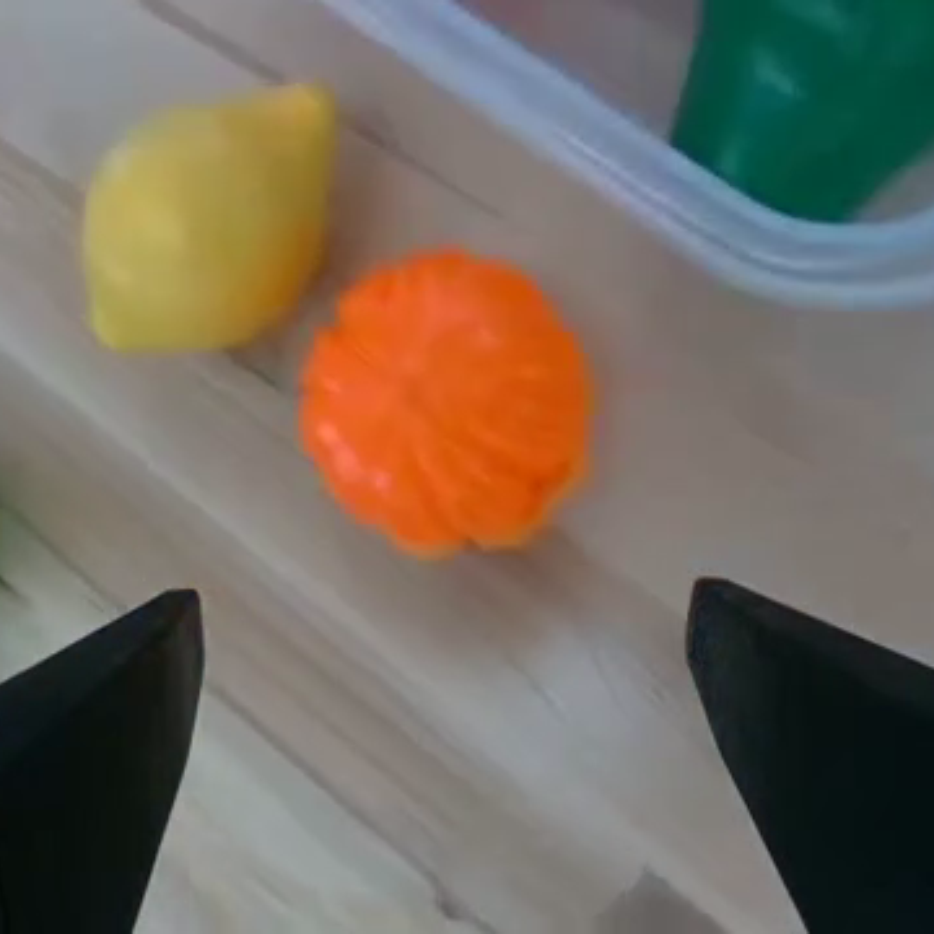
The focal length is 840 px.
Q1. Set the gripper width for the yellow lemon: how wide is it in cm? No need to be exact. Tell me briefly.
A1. Just about 4 centimeters.

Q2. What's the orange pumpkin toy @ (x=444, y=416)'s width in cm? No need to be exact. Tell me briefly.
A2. Around 5 centimeters, I'd say.

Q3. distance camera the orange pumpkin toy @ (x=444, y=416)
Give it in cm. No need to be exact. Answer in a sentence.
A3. Its depth is about 13 centimeters.

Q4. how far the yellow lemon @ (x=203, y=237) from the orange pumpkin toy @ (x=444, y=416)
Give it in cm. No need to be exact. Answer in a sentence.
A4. It comes to 5 centimeters.

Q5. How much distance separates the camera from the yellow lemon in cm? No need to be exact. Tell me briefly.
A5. Depth: 15 centimeters.

